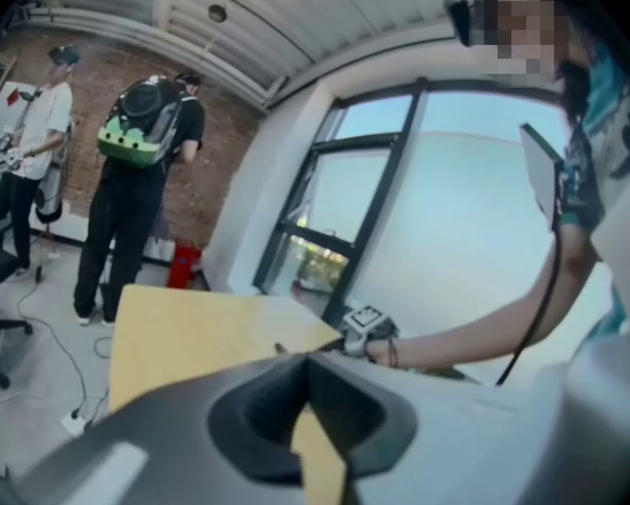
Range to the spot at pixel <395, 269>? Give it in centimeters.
95.8

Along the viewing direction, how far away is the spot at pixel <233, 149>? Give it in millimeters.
2147

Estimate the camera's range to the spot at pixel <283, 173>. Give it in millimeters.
1573

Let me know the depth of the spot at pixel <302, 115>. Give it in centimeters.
149.0

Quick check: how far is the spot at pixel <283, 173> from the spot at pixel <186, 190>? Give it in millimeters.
1412

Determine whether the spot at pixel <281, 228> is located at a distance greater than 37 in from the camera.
yes

